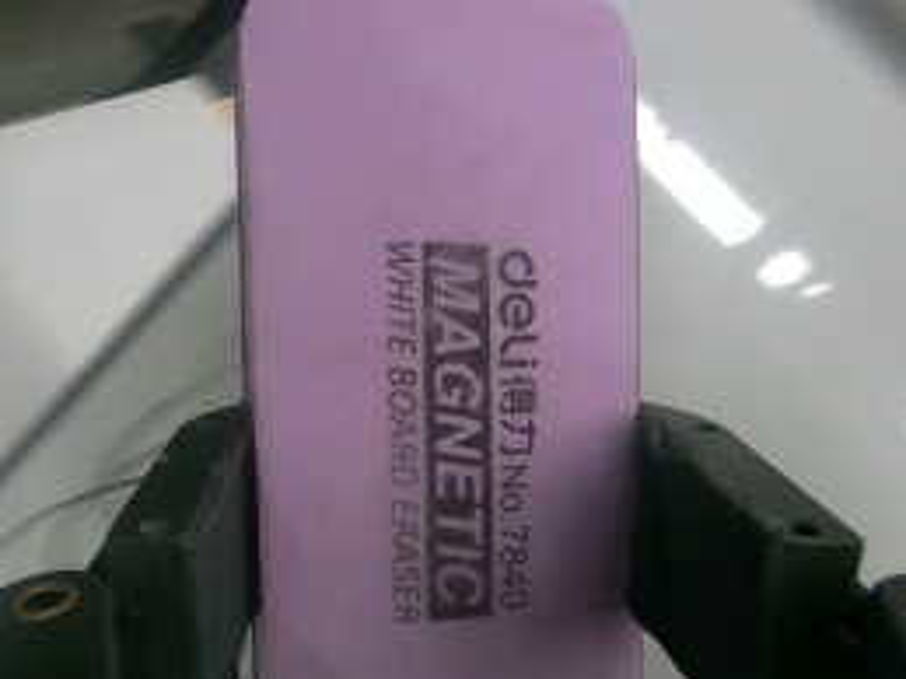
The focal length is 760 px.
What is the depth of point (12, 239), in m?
0.331
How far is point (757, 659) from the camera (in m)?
0.072
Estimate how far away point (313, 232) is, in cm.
8.6
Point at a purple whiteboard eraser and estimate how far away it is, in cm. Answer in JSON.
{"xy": [435, 113], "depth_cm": 8.7}
